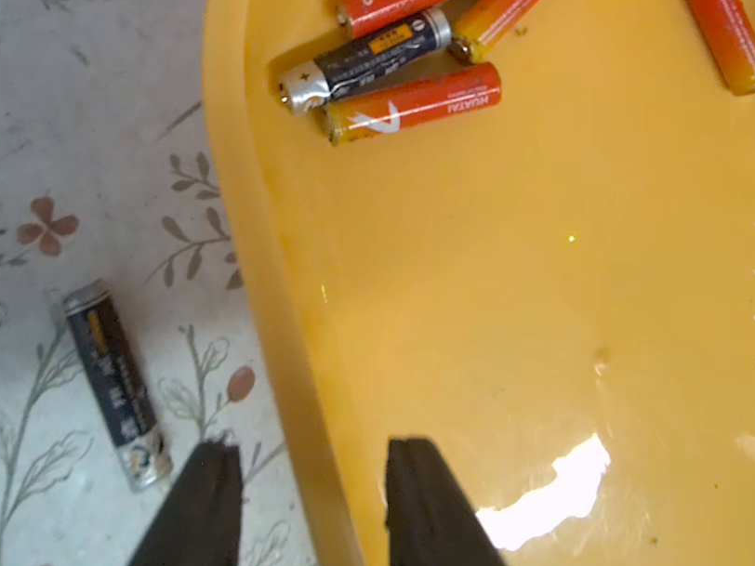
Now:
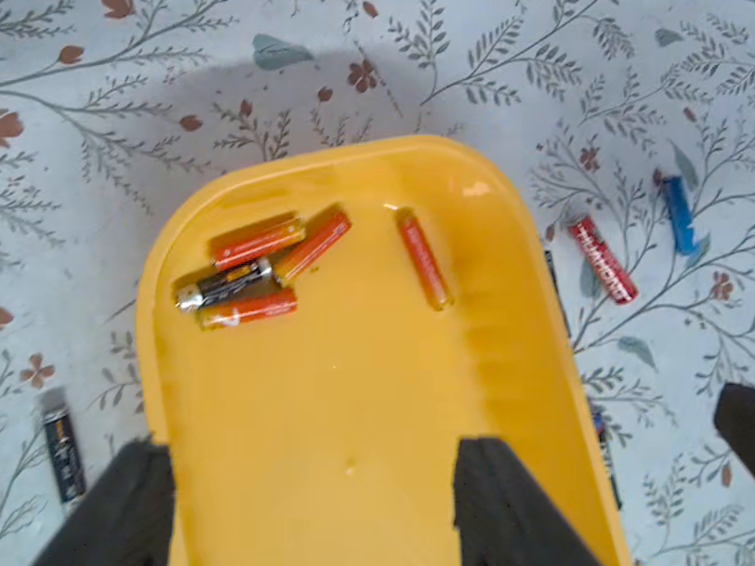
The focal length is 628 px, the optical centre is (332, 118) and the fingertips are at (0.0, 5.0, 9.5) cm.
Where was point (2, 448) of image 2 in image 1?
[3, 358]
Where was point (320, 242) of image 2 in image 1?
out of view
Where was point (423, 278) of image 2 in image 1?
[714, 39]
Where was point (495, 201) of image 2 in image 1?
out of view
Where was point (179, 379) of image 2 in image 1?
[301, 229]
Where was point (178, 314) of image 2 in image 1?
[288, 116]
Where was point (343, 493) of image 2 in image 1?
[593, 401]
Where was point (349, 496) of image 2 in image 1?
[603, 405]
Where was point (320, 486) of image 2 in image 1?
[554, 391]
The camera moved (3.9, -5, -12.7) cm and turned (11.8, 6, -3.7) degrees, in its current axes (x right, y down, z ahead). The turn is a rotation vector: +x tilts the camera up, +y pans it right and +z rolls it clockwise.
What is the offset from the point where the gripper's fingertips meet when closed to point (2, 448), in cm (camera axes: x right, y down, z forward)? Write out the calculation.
Match in image 1: (3, 358)
Lens distortion: small
Without the rotation = (3, 358) rotated by (-11.8, -6, 3.7) degrees = (-152, 516)
Shift in x = -152 - 2 = -154 px
Pixels from centre = -152 - 332 = -484 px
Depth = (focal length × move right - pixels from centre × move ahead) / shift = (628 × 3.9 - (-484) × (-12.7)) / (-154) = (2449.2 - 6146.8) / (-154) = -3697.6 / (-154) = 24.0 cm
Right of the camera ≈ -12.6 cm
Down from the camera ≈ 11.8 cm
Offset = (right, down, depth) - fingertips = (-12.6, 11.8, 24.0) - (0.0, 5.0, 9.5) = (-12.6, 6.8, 14.5) cm
Would the fingertips close on that exact spot? no
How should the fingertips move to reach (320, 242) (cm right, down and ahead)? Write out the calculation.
Match in image 1: out of view, so can't triangulate
Estimated depth ≈ 28.7 cm
Right of the camera ≈ -0.5 cm
Down from the camera ≈ 5.3 cm
Offset = (right, down, depth) - fingertips = (-0.5, 5.3, 28.7) - (0.0, 5.0, 9.5) = (-0.5, 0.3, 19.2) cm
Would the fingertips close on that exact spot? no
